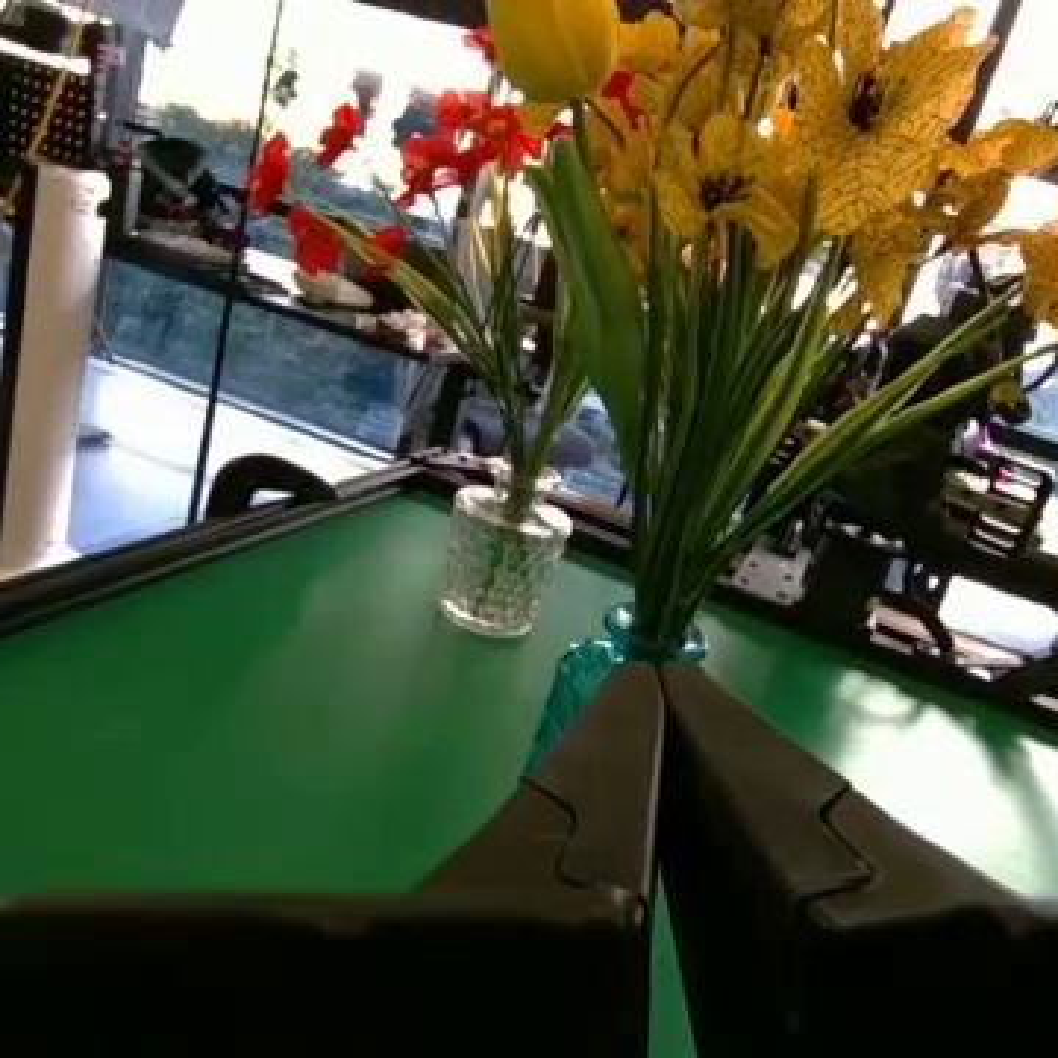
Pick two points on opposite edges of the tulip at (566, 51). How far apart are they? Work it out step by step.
Real size ≈ 3.3 cm
Endpoints: (498, 51), (615, 51)
Apparent size = 615 - 498 = 117 px
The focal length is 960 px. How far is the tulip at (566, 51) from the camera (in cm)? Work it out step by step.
Depth = focal length · real size / apparent size = 960 · 3.3 / 117 = 27.1 cm
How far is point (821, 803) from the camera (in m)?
0.070
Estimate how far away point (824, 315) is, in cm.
24.7
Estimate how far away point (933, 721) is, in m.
0.665
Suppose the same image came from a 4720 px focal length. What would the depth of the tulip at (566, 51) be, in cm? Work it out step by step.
Depth = focal length · real size / apparent size = 4720 · 3.3 / 117 = 133.1 cm
